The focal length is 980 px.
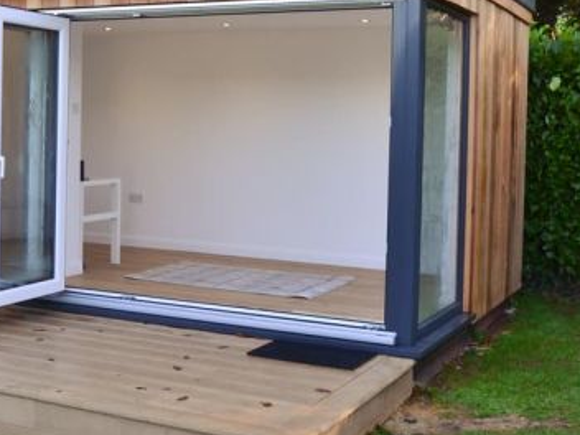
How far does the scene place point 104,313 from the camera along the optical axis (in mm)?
5675

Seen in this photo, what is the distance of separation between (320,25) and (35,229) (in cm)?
369

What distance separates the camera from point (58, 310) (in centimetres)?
575

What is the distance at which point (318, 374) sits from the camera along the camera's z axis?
458cm

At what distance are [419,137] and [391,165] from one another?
20cm

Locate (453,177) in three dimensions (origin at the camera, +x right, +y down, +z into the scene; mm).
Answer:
(931, -237, 5759)

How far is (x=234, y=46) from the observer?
351 inches

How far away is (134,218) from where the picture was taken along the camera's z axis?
9.42 meters

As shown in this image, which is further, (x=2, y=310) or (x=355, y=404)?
(x=2, y=310)

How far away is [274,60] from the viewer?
28.8 ft

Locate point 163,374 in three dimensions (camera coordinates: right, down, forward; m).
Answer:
(-0.57, 0.71, 4.42)

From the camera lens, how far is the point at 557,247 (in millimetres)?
7893

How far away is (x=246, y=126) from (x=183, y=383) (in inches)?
194

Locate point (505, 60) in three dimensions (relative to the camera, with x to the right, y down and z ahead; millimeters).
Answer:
(1439, -1067, 6756)

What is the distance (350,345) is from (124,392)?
143 centimetres

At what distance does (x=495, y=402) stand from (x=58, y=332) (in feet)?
7.43

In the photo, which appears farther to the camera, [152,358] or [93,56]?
[93,56]

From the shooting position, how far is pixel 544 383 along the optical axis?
17.9ft

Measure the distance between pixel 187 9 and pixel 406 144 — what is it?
4.87 feet

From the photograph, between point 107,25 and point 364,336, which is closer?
point 364,336

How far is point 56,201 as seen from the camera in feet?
18.3

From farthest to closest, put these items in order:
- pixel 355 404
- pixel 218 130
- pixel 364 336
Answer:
pixel 218 130, pixel 364 336, pixel 355 404

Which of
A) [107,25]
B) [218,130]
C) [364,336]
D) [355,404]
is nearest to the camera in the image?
[355,404]
